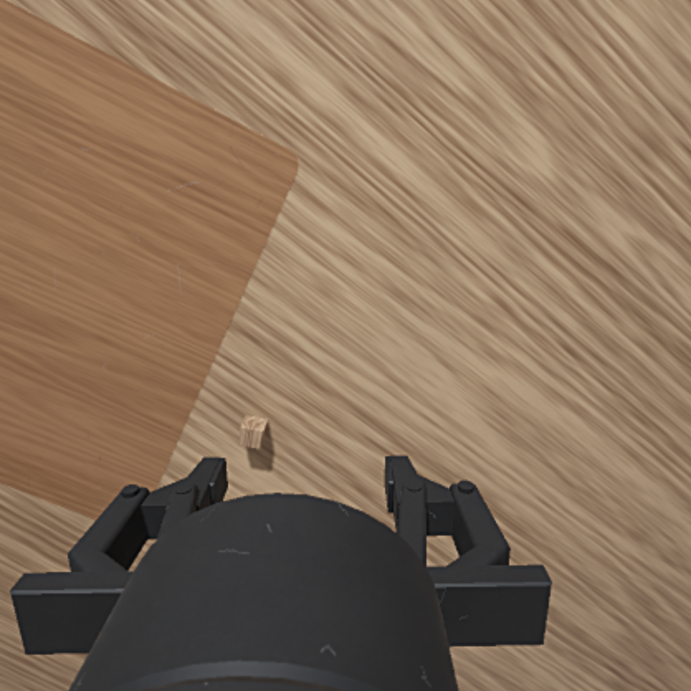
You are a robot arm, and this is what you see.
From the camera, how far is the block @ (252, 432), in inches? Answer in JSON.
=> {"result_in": 15}
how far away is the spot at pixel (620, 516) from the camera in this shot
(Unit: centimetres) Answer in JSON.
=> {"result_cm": 42}
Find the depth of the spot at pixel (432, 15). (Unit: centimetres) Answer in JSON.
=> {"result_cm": 29}
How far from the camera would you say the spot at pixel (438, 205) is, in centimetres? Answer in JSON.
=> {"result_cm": 33}
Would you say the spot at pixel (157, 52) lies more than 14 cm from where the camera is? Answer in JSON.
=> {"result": true}
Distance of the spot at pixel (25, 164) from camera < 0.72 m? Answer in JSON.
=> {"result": true}
